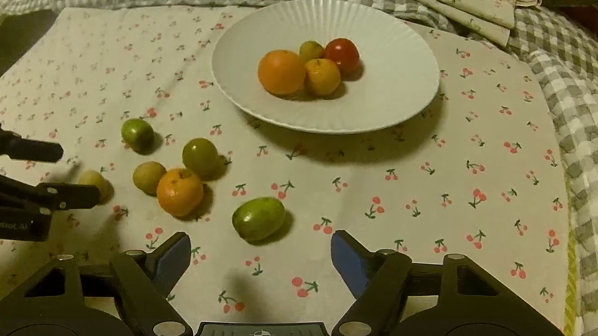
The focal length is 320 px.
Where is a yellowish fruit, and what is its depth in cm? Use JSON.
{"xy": [148, 175], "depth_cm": 22.9}
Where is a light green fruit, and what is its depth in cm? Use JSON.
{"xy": [261, 217], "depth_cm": 19.8}
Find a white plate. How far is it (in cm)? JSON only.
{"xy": [398, 82], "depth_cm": 26.6}
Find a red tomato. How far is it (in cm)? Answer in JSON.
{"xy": [341, 50], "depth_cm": 27.8}
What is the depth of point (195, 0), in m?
0.41
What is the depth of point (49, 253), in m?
0.21
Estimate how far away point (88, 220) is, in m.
0.23
